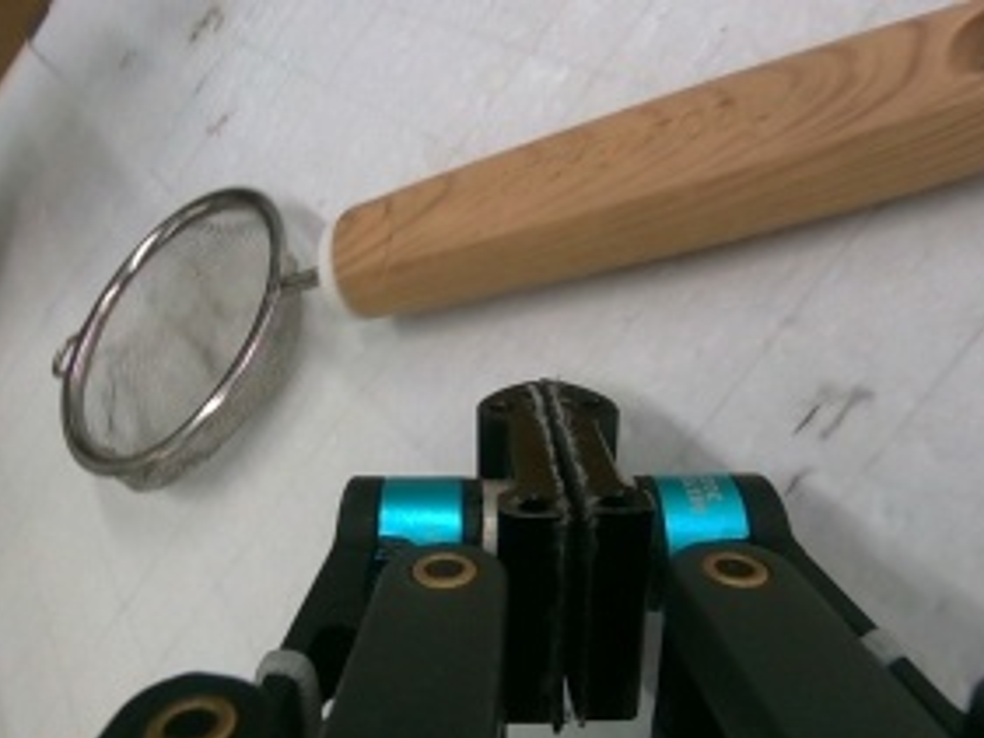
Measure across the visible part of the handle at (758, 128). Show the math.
Actual size: about 2.1 cm
Opposite edges: (742, 71), (787, 226)
Size in the image = sqrt((787 - 742)^2 + (226 - 71)^2) = 161 px
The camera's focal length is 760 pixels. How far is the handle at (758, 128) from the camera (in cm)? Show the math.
Distance = focal length * actual size / size in the image = 760 * 2.1 / 161 = 9.9 cm
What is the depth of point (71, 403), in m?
0.183
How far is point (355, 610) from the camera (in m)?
0.073
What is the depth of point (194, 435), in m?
0.153
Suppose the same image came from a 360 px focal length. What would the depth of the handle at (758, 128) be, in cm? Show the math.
Distance = focal length * actual size / size in the image = 360 * 2.1 / 161 = 4.7 cm
